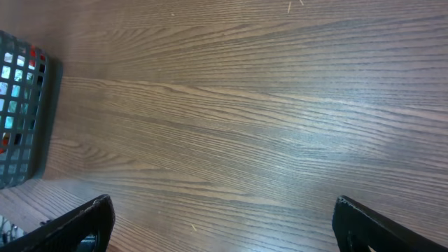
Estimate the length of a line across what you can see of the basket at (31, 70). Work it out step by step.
Actual size ≈ 33.0 cm
Edges: (31, 45), (31, 178)
Size in the image = 178 - 45 = 133 px
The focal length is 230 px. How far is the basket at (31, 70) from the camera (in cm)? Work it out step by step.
Depth = focal length * actual size / size in the image = 230 * 33.0 / 133 = 57.1 cm
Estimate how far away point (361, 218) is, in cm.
7.6
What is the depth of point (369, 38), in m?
0.317
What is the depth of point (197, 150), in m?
0.411
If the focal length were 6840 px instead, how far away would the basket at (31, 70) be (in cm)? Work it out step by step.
Depth = focal length * actual size / size in the image = 6840 * 33.0 / 133 = 1697.1 cm
